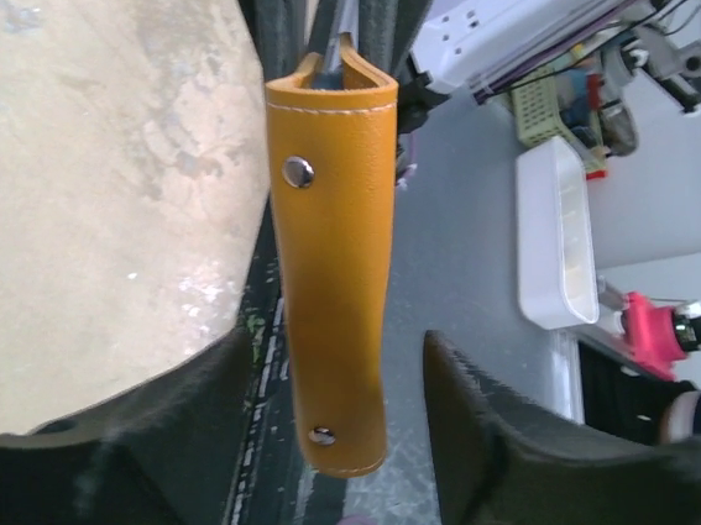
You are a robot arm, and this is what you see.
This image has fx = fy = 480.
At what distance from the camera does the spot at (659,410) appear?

1.007m

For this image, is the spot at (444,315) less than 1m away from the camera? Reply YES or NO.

YES

